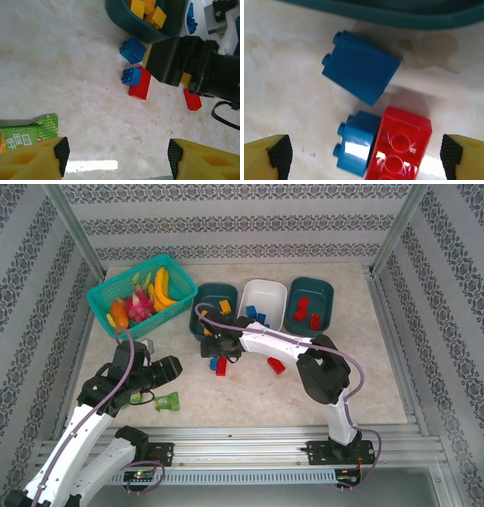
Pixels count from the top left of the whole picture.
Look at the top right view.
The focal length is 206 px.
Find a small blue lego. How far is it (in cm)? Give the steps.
Location: (357, 142)
Endpoints: (345, 170), (363, 111)
Size in the image = √((363 - 345)² + (170 - 111)²) = 62 px
Actual size ≈ 4.1 cm
Depth = focal length · actual size / size in the image = 206 · 4.1 / 62 = 13.6 cm
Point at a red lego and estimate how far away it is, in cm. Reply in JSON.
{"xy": [397, 157], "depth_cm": 13.2}
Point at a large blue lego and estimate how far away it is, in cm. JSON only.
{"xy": [361, 67], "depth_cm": 12.2}
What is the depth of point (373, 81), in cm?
12.2
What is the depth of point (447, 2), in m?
0.130
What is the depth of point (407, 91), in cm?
14.9
